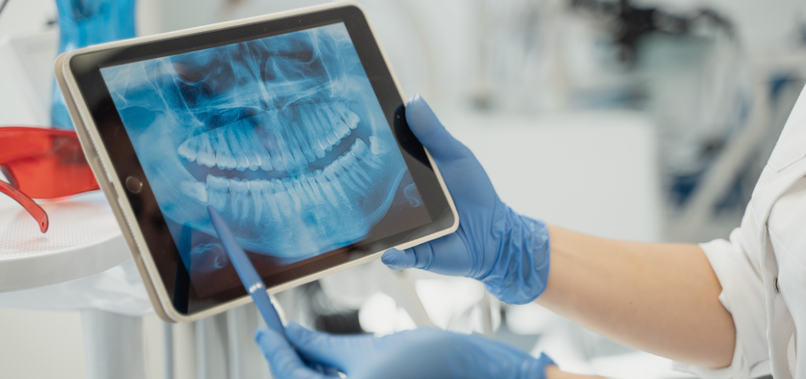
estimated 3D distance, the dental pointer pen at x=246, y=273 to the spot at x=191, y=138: 4 inches
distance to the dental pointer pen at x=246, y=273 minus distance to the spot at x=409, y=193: -3 inches
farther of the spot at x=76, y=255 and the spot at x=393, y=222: the spot at x=393, y=222
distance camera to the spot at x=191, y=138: 14 inches
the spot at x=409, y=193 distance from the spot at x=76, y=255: 9 inches
